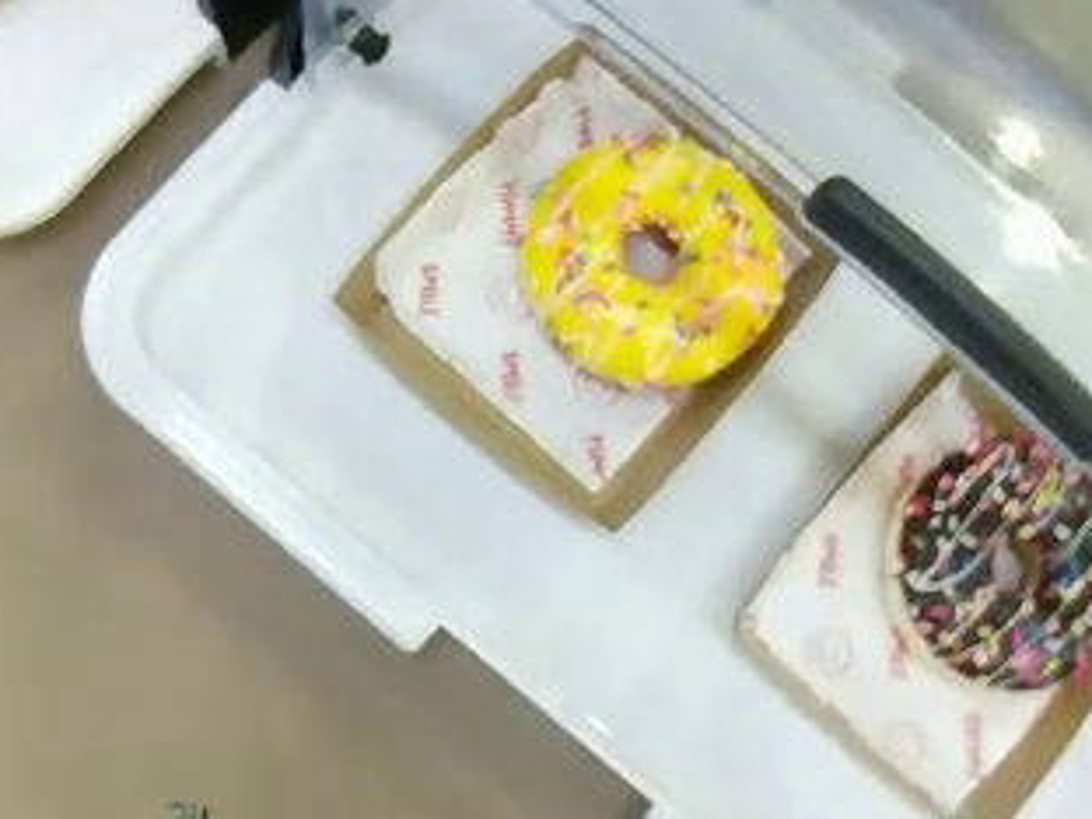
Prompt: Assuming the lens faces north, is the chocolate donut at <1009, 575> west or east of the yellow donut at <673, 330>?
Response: east

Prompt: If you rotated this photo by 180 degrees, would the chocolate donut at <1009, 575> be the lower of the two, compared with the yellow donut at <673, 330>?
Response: no

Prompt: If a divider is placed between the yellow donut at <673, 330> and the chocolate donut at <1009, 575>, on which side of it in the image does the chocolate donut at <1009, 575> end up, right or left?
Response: right

